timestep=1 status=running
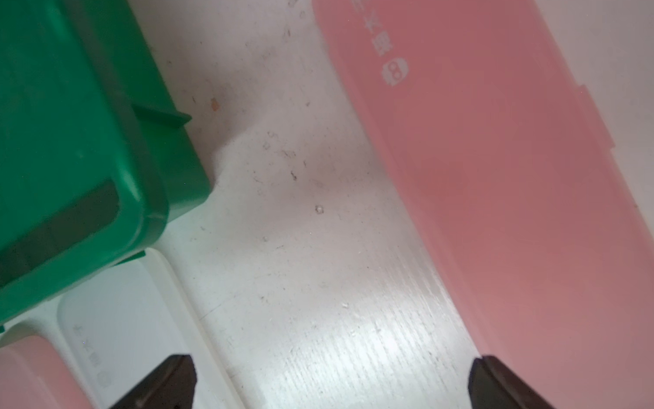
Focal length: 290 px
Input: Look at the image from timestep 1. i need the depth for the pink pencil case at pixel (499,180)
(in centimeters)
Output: The depth is 13.5 centimetres.
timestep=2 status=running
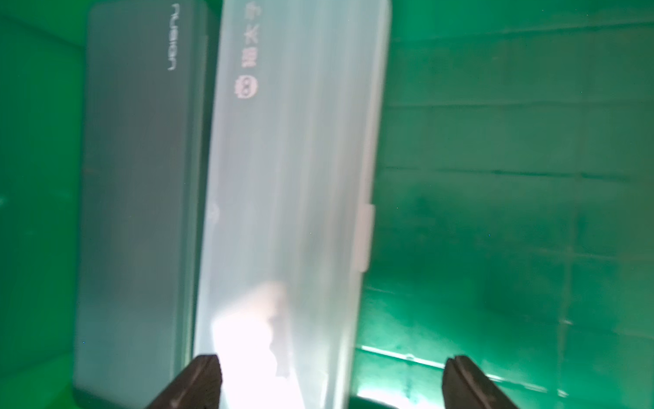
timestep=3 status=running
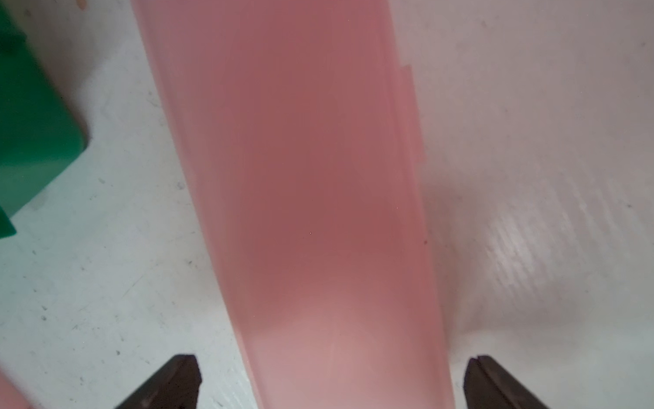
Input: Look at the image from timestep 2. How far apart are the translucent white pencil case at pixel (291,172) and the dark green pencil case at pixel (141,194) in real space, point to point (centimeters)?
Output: Approximately 8.0 centimetres.
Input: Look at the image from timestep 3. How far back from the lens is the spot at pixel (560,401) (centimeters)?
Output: Estimated at 10.7 centimetres.
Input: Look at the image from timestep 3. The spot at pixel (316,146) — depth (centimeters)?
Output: I'd estimate 10.7 centimetres.
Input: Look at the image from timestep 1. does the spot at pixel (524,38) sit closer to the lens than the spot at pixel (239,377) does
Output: yes
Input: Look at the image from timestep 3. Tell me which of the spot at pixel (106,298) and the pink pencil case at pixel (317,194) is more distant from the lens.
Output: That's the spot at pixel (106,298).
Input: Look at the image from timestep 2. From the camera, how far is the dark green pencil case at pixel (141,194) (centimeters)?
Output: Looks like 15.0 centimetres.
